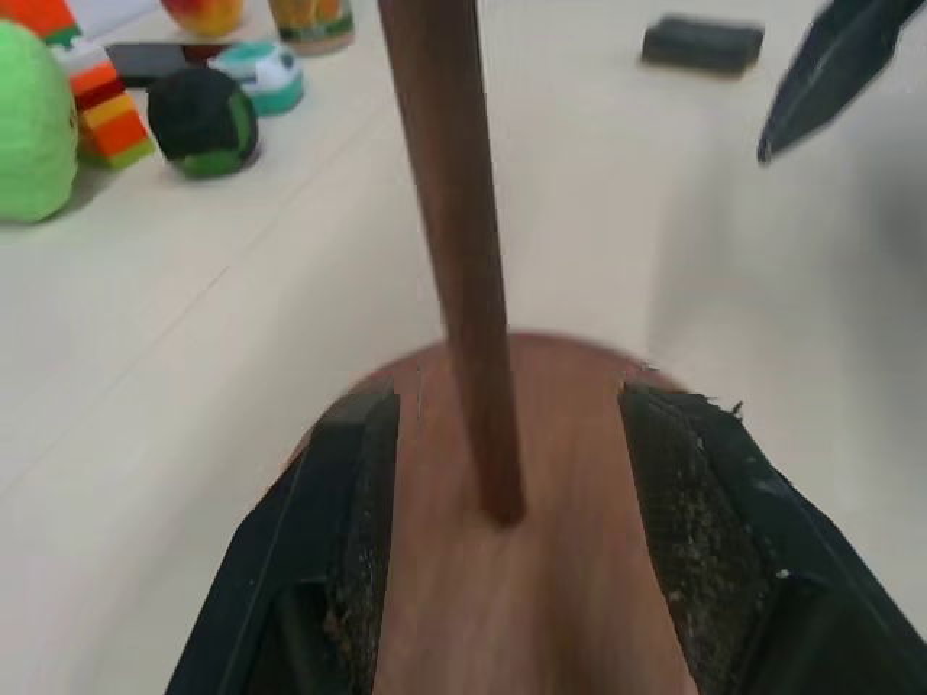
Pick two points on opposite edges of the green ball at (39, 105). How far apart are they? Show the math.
Real size ≈ 9.3 cm
Edges: (39, 39), (39, 219)
Size in pixels = 219 - 39 = 180 px
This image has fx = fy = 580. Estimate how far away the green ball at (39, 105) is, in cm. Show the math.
Depth = focal length × real size / size in pixels = 580 × 9.3 / 180 = 30.0 cm
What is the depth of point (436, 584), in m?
0.152
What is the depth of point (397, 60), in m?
0.068
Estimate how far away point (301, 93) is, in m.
0.400
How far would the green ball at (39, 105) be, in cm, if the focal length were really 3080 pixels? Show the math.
Depth = focal length × real size / size in pixels = 3080 × 9.3 / 180 = 159.1 cm
